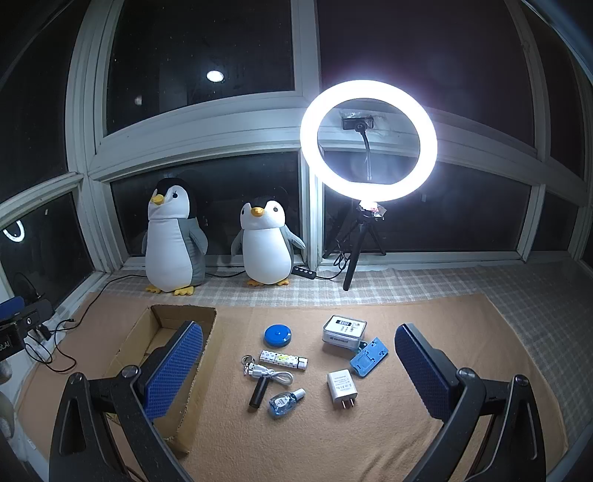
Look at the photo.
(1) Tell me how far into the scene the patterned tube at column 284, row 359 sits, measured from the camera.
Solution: Approximately 14.2 in.
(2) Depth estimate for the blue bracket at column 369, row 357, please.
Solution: About 13.8 in.
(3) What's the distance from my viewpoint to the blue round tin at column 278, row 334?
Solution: 16.0 in, roughly.
